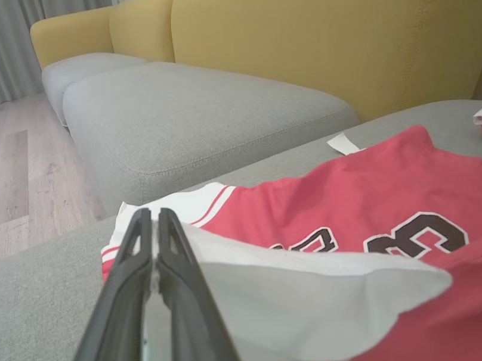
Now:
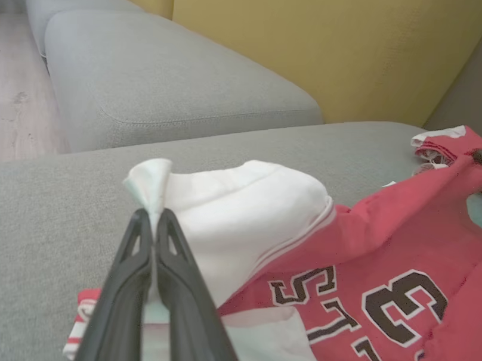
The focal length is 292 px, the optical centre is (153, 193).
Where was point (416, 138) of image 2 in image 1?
[478, 115]
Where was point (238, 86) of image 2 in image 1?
[257, 108]
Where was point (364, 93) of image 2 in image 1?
[397, 80]
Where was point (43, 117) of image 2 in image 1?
[74, 182]
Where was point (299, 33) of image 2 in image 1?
[306, 40]
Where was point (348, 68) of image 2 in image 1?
[369, 59]
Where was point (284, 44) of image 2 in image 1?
[293, 54]
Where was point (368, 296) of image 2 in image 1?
moved
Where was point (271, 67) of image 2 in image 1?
[286, 79]
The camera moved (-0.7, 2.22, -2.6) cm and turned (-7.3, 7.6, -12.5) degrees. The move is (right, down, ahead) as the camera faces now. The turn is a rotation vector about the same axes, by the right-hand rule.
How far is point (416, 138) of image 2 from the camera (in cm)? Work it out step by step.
Same point in image 1: (478, 115)
Lens distortion: too large to triangulate
Estimated depth ≈ 39.6 cm
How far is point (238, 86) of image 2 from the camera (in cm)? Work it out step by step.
Same point in image 1: (257, 108)
Lens distortion: small
Without the rotation = (257, 108) rotated by (7.3, -7.6, 12.5) degrees = (238, 92)
Shift in y = 92 − 86 = 6 px, too small to triangulate
Estimated depth ≈ 64.6 cm
